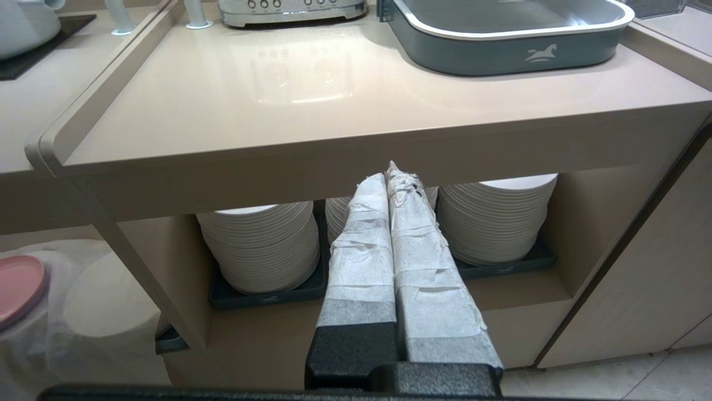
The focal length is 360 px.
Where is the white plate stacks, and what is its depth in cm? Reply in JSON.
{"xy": [262, 244], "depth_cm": 67.9}
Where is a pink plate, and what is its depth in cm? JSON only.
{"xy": [19, 284], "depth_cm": 73.6}
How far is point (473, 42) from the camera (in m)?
0.479
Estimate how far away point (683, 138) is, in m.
0.509
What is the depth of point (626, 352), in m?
1.035
